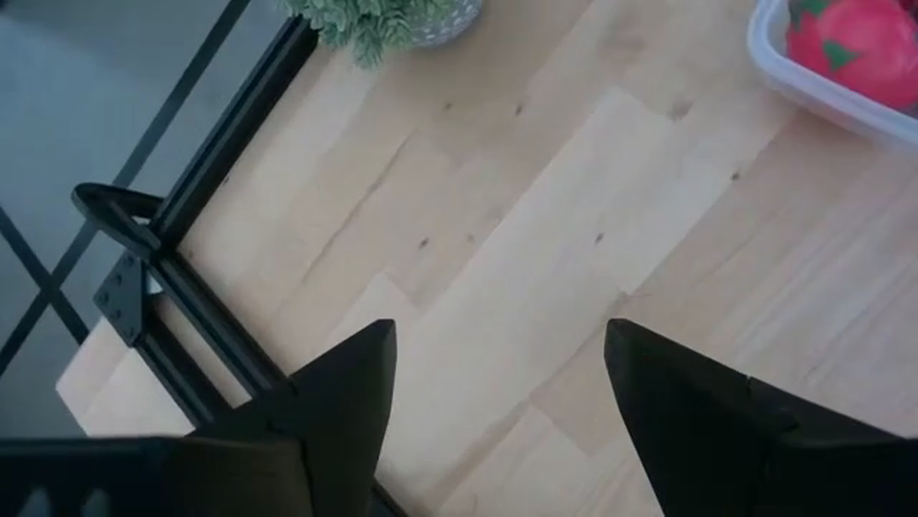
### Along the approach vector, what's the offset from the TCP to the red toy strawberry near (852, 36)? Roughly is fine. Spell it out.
One hundred forty-three millimetres.

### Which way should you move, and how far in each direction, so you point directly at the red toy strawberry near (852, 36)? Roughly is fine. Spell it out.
Right one hundred seventy-two millimetres, up eighty-one millimetres.

